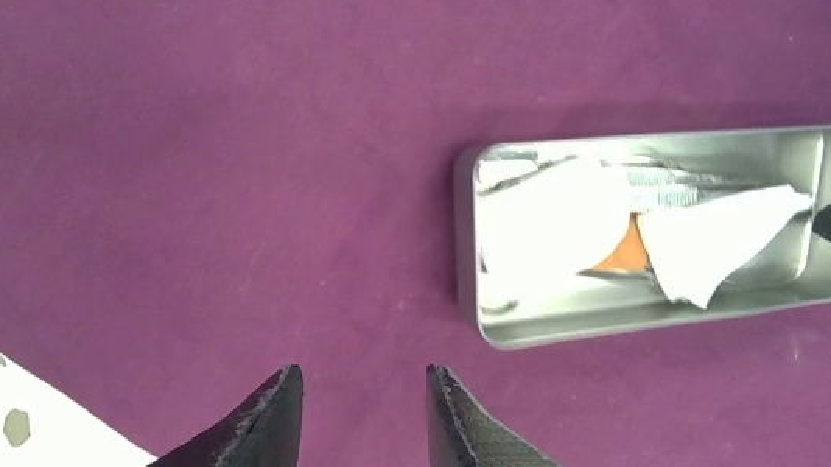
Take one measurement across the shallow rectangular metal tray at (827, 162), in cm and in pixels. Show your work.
Physical size ≈ 9.4 cm
Opposite edges: (661, 134), (673, 325)
Size in the image = √((673 − 661)² + (325 − 134)²) = 191 px
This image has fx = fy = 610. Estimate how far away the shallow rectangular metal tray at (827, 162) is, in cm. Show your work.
Depth = focal length × physical size ÷ size in the image = 610 × 9.4 ÷ 191 = 30.0 cm
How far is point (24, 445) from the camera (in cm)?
28.4
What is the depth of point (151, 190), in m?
0.262
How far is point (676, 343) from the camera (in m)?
0.325
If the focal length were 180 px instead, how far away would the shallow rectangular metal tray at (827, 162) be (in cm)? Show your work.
Depth = focal length × physical size ÷ size in the image = 180 × 9.4 ÷ 191 = 8.9 cm
